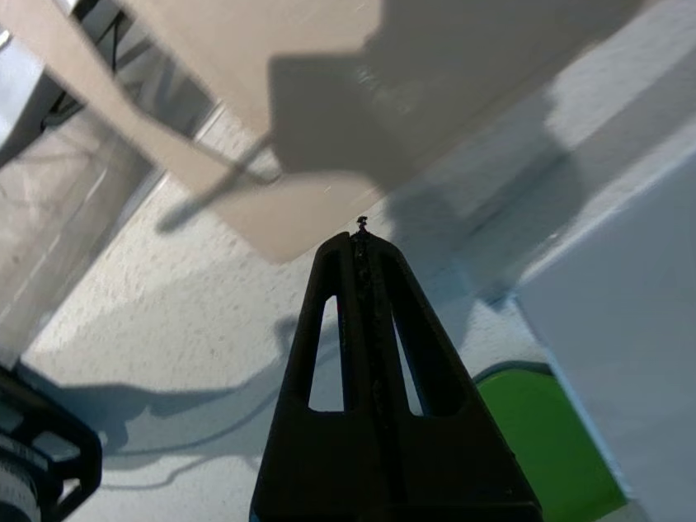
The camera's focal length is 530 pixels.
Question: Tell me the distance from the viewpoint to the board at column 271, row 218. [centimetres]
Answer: 29.4 cm

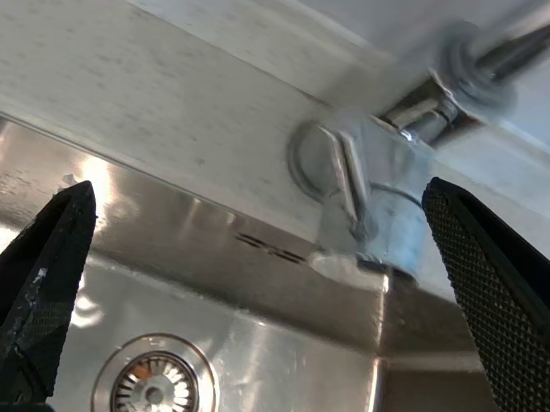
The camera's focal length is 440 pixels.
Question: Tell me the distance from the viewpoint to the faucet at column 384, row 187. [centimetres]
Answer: 20.2 cm

